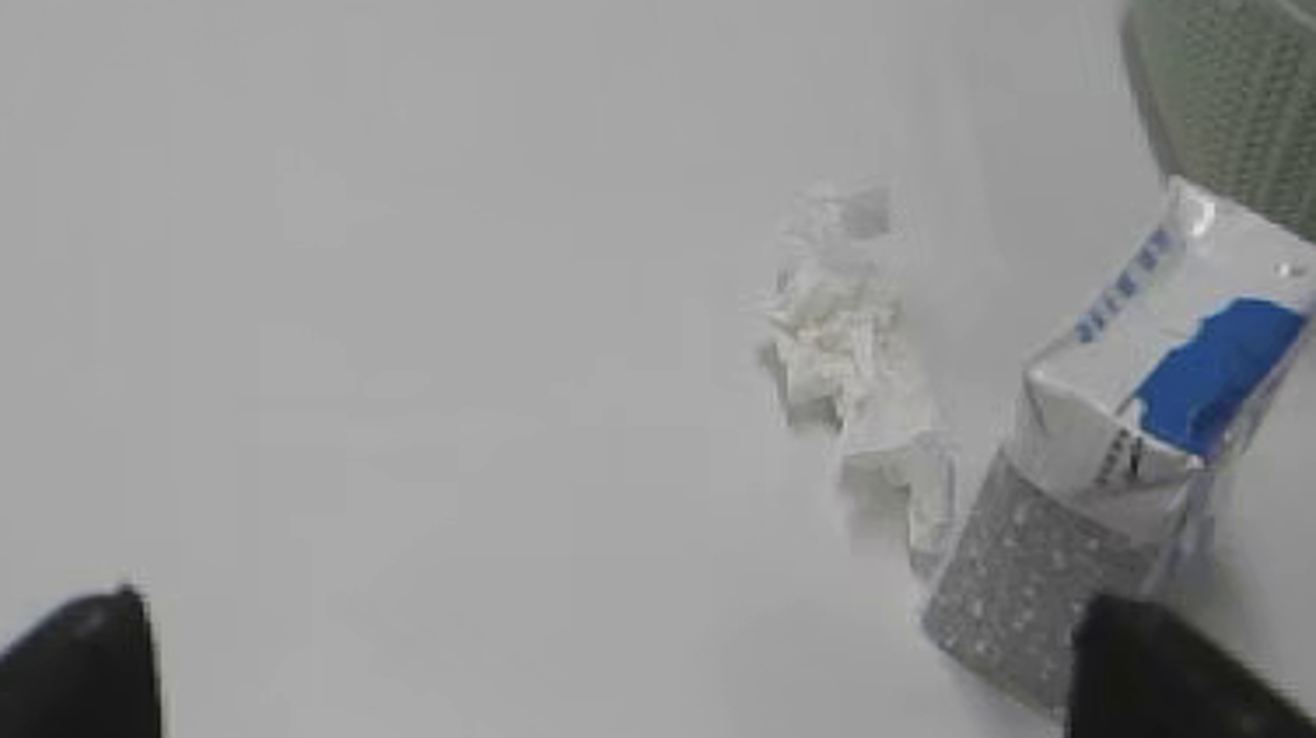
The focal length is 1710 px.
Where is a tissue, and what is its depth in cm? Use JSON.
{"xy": [838, 341], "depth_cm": 42.9}
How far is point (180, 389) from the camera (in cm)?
44.1
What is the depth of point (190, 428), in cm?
43.3
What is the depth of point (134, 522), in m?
0.41
